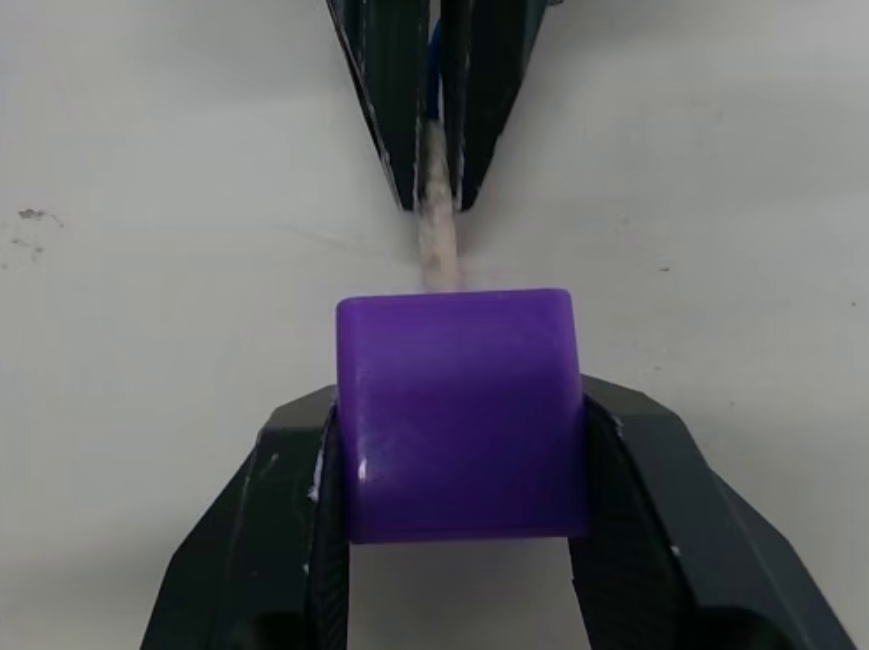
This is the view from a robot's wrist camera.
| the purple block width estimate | 2.8 cm |
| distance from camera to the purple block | 7.9 cm |
